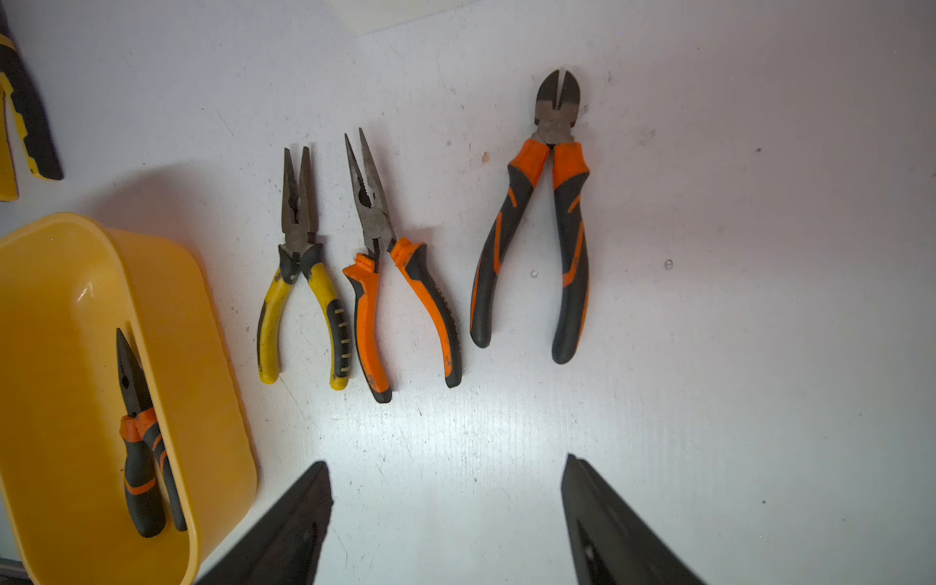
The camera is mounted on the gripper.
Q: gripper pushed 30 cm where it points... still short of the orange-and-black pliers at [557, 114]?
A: No.
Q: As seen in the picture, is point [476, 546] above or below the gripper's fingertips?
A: Below.
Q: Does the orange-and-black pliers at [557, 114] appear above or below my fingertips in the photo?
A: Above.
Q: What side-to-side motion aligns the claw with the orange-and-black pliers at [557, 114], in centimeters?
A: right: 5.7
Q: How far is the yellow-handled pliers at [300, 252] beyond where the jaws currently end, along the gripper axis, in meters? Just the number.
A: 0.157
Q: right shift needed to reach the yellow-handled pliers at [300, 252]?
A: No.
